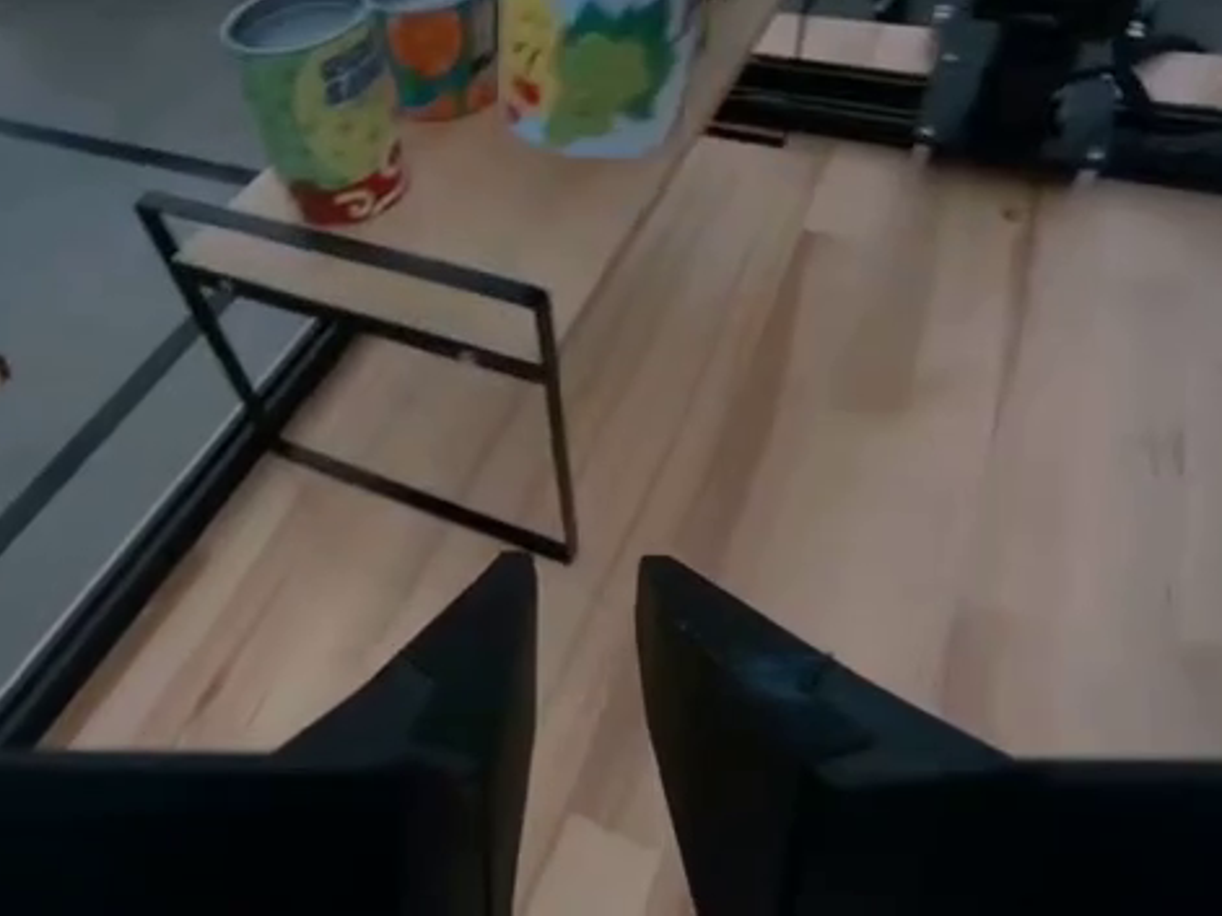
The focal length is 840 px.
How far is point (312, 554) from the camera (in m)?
0.463
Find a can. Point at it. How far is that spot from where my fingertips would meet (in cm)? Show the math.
Where the fingertips would meet: pixel (602, 603), depth ≈ 11.0 cm
Can: pixel (297, 32), depth ≈ 35.2 cm
Ahead = object depth - fingertip depth = 35.2 - 11.0 = 24.2 cm
Right of the fingertips ≈ -10.6 cm
Down from the fingertips ≈ -19.8 cm
Straight-line distance = √(ahead² + right² + down²) = √(24.2² + (-10.6)² + (-19.8)²) = 33.0 cm
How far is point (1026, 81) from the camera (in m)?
0.566
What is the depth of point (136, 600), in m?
0.449
